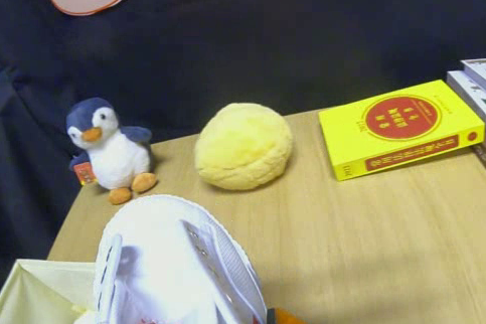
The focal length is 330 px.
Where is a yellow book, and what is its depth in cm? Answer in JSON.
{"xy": [396, 128], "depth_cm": 49.7}
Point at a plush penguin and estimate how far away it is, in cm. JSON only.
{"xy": [115, 143], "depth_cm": 57.0}
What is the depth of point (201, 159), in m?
0.515
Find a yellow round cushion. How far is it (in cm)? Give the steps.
Location: (245, 138)
Endpoints: (194, 146), (292, 146)
Size in the image = 292 - 194 = 98 px
Real size ≈ 15.5 cm
Depth = focal length · real size / size in the image = 330 · 15.5 / 98 = 52.2 cm
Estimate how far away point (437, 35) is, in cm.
57.6
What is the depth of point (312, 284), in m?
0.392
